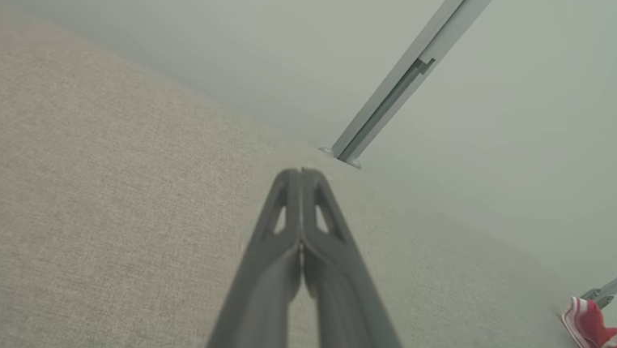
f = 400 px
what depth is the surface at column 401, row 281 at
Roughly 14.4 in.
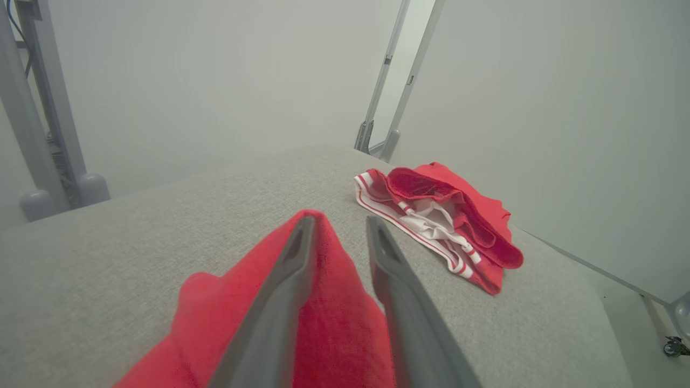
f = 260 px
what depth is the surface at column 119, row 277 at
Roughly 6.6 in.
